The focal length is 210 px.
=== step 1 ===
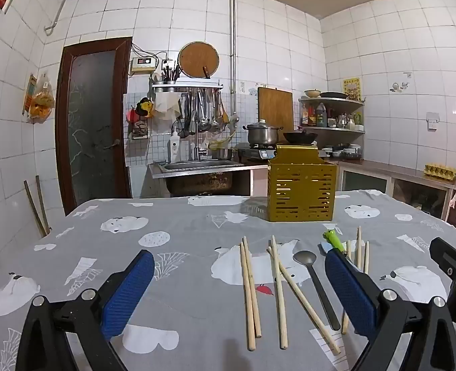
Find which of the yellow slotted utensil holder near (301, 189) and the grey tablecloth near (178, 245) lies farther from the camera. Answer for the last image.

The yellow slotted utensil holder.

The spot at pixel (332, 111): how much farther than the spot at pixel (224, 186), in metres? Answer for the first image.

0.62 metres.

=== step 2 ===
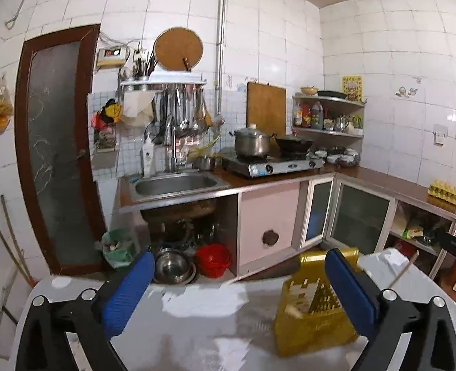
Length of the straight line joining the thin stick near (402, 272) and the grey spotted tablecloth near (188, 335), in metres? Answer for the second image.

0.56 metres.

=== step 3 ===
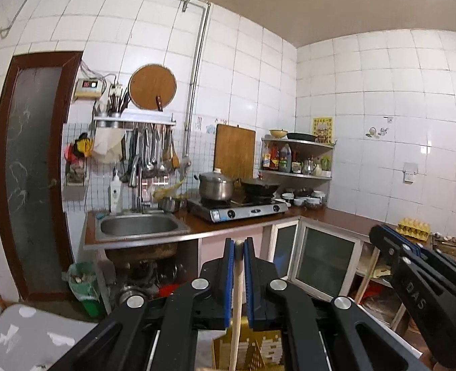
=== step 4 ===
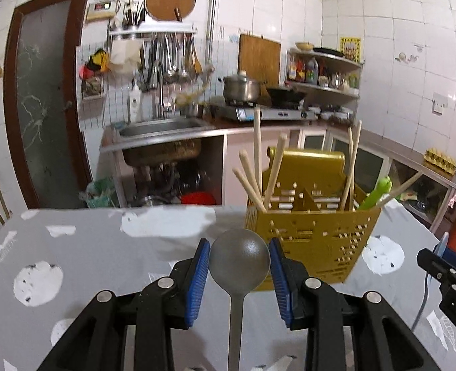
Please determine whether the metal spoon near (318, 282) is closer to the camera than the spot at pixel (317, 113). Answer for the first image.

Yes.

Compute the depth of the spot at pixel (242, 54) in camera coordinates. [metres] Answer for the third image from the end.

1.47 metres.

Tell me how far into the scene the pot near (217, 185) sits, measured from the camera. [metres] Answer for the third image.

1.32 metres.

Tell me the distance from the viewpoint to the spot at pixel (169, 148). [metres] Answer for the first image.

1.62 metres.

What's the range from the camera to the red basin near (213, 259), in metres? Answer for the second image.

1.27 metres.

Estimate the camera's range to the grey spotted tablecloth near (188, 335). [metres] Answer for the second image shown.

0.29 metres.

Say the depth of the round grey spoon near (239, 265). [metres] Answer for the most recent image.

0.11 metres.

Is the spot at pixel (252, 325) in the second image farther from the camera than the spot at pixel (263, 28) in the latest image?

No.

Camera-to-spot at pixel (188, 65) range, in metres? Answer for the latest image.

1.23 metres.

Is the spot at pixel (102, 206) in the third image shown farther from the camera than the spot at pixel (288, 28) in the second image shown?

No.

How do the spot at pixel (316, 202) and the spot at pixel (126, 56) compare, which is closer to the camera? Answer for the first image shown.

The spot at pixel (316, 202).

